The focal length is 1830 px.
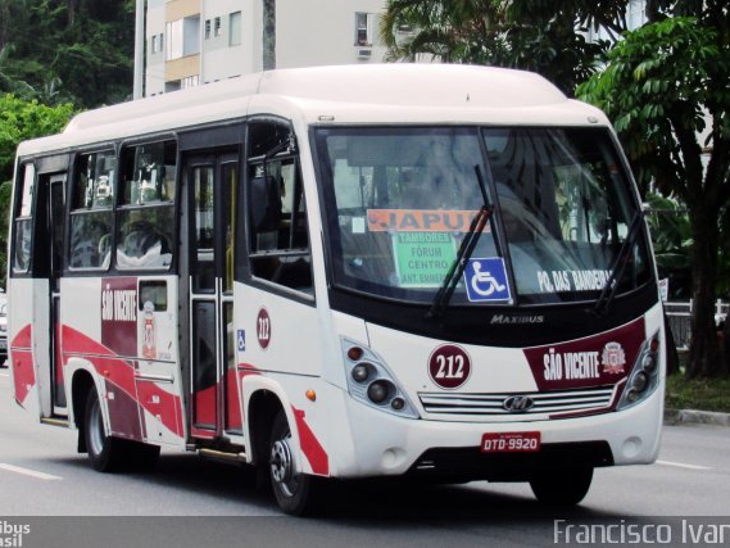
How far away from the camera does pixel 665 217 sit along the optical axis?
38342 mm

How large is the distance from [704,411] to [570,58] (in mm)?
5988

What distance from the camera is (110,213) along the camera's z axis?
15.0 meters

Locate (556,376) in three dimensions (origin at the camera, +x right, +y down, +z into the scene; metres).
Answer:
(1.17, 0.63, 11.21)

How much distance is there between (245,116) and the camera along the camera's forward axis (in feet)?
41.0

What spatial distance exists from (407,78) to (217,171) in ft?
5.77

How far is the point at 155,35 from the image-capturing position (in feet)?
246

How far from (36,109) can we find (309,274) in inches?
2020

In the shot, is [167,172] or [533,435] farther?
[167,172]

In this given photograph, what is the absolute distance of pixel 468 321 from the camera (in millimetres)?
11092

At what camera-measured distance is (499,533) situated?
36.2 feet

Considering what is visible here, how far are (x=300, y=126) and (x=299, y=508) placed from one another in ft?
7.95

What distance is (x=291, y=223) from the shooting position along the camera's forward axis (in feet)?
38.3

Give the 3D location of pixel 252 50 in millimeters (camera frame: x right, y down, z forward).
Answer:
(-4008, -7924, 65028)

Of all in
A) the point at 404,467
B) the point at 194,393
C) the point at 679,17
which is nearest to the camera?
the point at 404,467

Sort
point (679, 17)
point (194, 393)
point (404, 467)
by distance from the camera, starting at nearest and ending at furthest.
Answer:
1. point (404, 467)
2. point (194, 393)
3. point (679, 17)

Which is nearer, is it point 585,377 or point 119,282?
point 585,377

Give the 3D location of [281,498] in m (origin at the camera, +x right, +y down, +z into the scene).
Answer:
(-0.54, 1.46, 11.88)

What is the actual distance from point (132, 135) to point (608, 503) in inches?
190

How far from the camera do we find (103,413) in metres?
15.1

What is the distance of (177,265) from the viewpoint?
13488 millimetres

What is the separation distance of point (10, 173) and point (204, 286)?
48.7 meters
